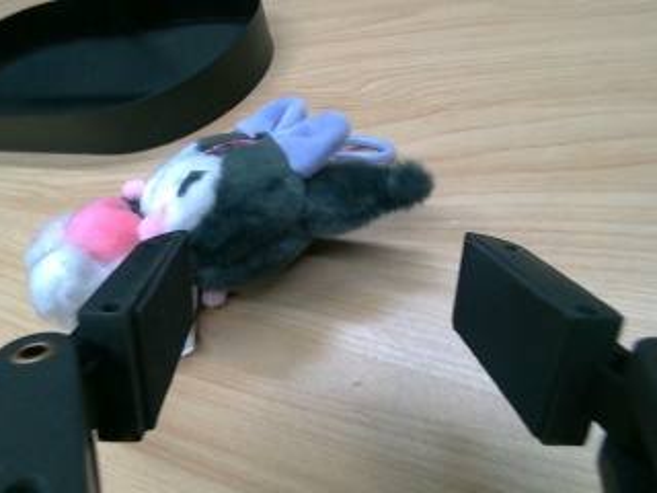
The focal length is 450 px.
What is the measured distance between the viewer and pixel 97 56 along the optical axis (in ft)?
1.107

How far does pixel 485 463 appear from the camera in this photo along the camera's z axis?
0.122 m

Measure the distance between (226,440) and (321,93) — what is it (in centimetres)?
18.1

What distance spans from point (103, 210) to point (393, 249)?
4.06 inches

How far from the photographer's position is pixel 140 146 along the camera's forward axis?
0.800 feet

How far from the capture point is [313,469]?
5.06 inches

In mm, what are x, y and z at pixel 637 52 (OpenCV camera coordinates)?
(137, -87, 212)

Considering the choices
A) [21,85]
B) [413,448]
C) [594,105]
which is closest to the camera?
[413,448]

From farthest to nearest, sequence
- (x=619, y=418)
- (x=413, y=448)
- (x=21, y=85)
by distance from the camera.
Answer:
(x=21, y=85) → (x=413, y=448) → (x=619, y=418)

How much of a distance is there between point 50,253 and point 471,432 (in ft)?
0.453

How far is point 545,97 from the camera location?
0.205 m

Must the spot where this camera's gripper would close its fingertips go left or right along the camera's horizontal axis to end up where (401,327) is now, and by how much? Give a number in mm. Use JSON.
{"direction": "right", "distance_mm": 26}

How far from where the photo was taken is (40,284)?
12.9 cm

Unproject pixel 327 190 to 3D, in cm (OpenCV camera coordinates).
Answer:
(-0.1, -1.9, 15.1)

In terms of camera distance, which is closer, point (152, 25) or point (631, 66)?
point (631, 66)

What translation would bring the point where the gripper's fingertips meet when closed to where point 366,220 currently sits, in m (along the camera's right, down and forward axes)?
(0.015, -0.015, 0.044)

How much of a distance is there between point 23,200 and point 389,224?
0.211 m

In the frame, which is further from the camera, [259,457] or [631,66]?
[631,66]

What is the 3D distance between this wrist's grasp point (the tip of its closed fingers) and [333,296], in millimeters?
52

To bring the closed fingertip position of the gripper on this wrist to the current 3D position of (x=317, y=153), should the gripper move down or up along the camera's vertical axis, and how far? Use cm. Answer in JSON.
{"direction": "up", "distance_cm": 3.8}

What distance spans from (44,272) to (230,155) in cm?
6.9

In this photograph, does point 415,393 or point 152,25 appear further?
point 152,25

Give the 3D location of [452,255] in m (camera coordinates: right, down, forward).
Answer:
(0.044, 0.003, 0.164)

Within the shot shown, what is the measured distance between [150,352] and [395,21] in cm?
26.4

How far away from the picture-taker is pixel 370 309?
15.7 centimetres

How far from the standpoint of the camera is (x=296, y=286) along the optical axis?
169mm

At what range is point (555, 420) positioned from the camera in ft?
0.244
